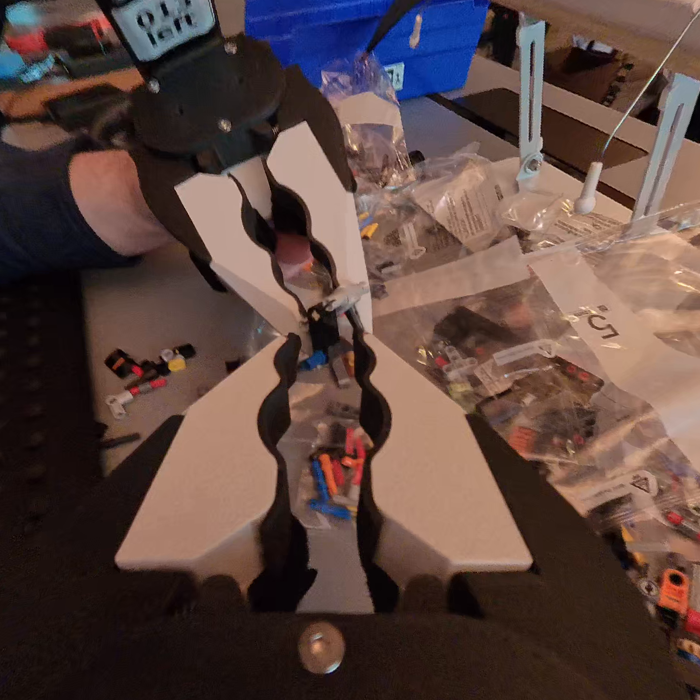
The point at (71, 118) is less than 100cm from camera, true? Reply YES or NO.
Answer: YES
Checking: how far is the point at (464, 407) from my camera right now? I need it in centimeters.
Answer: 25.2cm
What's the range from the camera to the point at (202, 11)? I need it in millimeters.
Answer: 174mm
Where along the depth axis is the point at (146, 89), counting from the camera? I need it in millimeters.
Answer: 186mm
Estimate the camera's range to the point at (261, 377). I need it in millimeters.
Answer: 105mm
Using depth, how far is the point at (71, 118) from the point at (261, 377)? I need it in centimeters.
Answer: 65.8cm
